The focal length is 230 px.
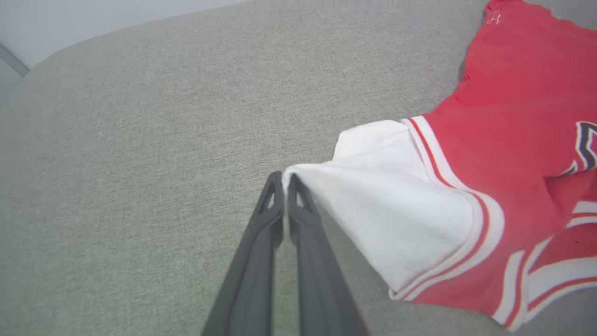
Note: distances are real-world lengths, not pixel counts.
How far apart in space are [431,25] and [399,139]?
192mm

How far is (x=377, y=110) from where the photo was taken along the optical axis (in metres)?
0.205

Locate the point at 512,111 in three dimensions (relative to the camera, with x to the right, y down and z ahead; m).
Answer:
(0.185, -0.043, 0.188)

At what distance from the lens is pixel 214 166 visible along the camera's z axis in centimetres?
18.7

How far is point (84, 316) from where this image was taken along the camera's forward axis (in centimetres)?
14.2

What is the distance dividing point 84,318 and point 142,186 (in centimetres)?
9.5

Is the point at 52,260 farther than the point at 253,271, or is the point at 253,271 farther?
the point at 52,260

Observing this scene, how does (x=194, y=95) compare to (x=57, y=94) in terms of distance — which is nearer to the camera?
(x=194, y=95)

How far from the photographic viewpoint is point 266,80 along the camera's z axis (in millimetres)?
235

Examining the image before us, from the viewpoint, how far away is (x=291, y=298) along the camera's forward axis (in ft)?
0.472

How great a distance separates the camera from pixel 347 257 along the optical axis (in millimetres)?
154

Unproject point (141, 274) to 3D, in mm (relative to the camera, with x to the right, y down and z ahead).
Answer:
(-106, 77, 152)

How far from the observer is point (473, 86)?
0.212 metres

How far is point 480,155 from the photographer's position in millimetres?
169

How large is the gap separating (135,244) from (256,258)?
0.147 meters

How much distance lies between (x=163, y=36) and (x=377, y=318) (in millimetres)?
402

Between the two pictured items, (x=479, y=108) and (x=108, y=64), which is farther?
(x=108, y=64)

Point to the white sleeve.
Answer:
(387, 219)
